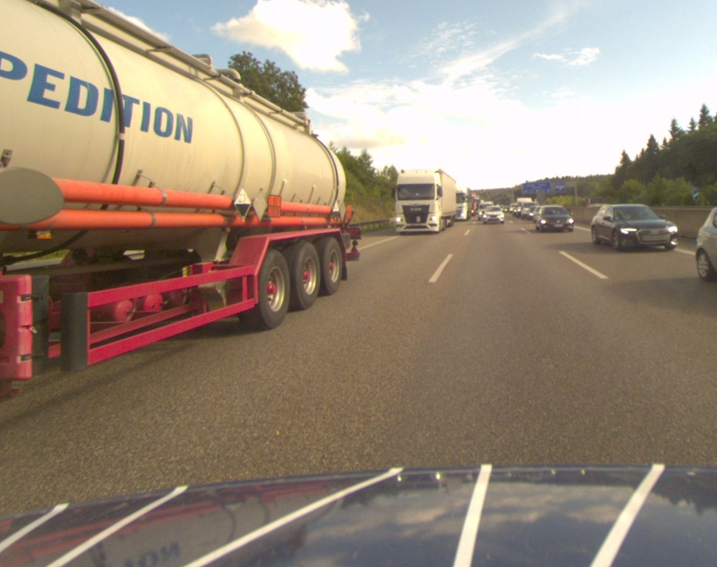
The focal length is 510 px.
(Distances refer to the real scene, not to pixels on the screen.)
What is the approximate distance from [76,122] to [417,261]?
12.0 metres

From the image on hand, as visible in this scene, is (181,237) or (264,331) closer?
(181,237)

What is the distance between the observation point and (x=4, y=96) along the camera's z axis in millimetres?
3755

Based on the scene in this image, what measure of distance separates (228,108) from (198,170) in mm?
2069

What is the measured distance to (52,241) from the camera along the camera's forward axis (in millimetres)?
4134

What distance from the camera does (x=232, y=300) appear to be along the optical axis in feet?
21.3

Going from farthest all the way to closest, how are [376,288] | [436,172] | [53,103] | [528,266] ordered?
1. [436,172]
2. [528,266]
3. [376,288]
4. [53,103]

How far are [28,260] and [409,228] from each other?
83.2ft

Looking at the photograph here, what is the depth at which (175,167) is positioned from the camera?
5.49m

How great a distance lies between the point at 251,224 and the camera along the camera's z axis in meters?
7.13

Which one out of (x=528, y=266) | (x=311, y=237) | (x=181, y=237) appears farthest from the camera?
(x=528, y=266)

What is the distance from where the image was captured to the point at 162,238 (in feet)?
17.2

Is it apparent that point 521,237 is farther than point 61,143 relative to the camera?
Yes

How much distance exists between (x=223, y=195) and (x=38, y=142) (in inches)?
99.7

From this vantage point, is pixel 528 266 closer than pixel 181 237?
No

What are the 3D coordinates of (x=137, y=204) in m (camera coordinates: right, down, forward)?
(-1.88, -0.75, 5.19)

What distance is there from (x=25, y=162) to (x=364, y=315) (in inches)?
207

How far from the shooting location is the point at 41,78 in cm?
411

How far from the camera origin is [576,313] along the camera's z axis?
721 cm

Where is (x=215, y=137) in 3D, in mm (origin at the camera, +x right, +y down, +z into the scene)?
(-1524, -1680, 6196)

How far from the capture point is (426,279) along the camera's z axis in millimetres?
11872

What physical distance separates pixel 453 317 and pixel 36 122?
546 cm

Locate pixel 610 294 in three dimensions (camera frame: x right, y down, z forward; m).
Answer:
(4.44, 0.25, 8.26)
